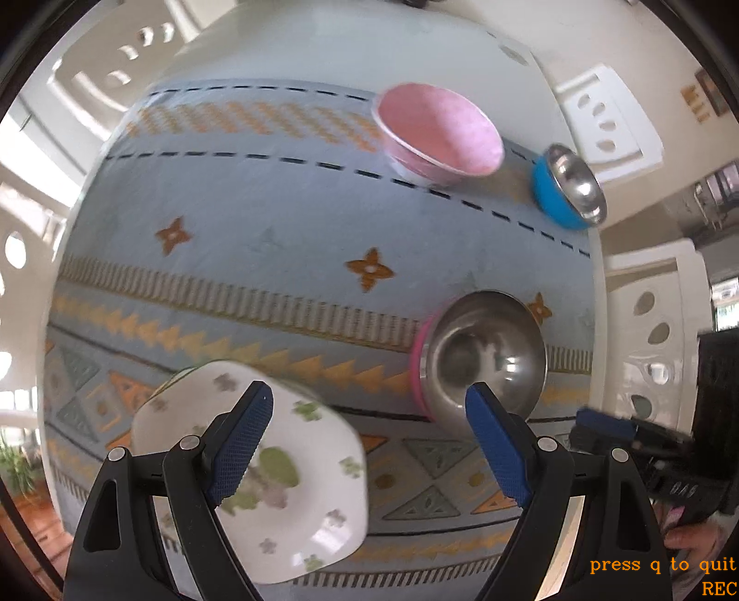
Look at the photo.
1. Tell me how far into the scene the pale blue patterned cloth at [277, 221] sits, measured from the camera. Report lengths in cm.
23.7 centimetres
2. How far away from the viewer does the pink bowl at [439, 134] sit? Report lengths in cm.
27.4 centimetres
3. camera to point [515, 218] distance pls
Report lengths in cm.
28.7 centimetres
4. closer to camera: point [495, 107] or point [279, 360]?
point [279, 360]
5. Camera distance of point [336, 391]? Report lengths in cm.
22.3 centimetres
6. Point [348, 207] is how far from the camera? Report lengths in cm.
25.1 centimetres
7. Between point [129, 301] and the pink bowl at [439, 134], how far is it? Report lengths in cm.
37.1 centimetres
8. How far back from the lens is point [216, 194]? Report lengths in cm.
23.0 centimetres
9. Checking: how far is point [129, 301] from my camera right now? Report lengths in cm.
20.0 centimetres
